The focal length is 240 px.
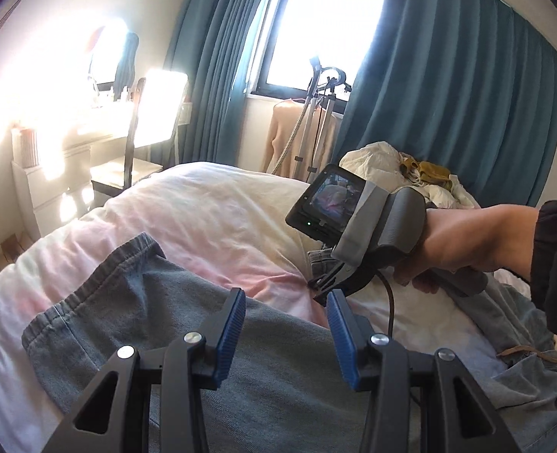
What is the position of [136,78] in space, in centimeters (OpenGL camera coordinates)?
(-95.6, 99.3, -111.5)

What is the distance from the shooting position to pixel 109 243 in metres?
0.244

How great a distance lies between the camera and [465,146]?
107.9cm

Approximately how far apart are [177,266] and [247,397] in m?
0.157

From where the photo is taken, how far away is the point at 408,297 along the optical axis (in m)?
0.319

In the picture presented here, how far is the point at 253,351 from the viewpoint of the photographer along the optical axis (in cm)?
18.5

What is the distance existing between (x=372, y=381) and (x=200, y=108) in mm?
1677

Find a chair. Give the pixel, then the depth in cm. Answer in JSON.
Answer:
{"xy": [131, 157], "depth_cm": 82.0}

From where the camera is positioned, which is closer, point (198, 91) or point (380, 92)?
point (380, 92)

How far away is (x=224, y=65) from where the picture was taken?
122.4 centimetres

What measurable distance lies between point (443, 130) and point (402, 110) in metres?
0.295

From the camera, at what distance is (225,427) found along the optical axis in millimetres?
120

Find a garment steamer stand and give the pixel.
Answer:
(314, 125)

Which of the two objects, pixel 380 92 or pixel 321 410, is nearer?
pixel 321 410

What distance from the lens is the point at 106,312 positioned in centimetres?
16.3

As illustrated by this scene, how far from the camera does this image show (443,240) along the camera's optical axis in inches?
5.44

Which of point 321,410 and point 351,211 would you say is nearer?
point 321,410

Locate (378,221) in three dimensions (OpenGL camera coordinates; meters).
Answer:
(0.086, 0.005, -0.189)

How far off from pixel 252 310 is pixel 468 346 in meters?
0.351
